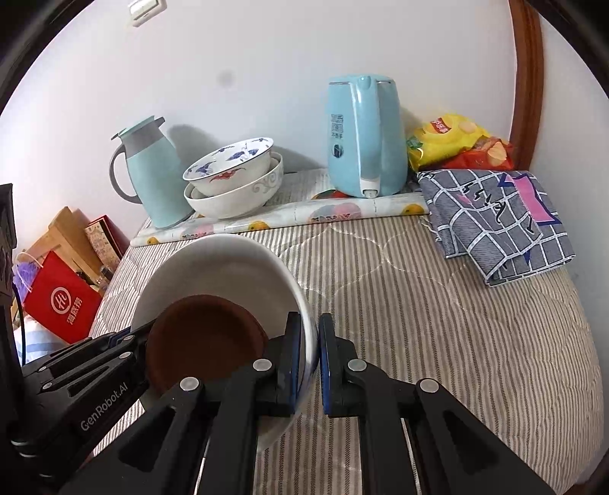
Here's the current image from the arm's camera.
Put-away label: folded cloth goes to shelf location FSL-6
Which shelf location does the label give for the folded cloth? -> The label gives shelf location FSL-6.
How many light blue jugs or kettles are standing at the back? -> Two.
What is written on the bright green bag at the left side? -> The bag is red, not green.
How far does the spot at pixel (x=294, y=94) lie from the point of view of this shot, in mm? Number only. -> 380
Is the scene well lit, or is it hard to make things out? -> It is well lit, and most objects are easy to make out.
Please determine whether the spot at pixel (x=139, y=331) is closer to the camera than the checked cloth @ (x=495, y=217). Write 1 for yes and 0 for no. -> 1
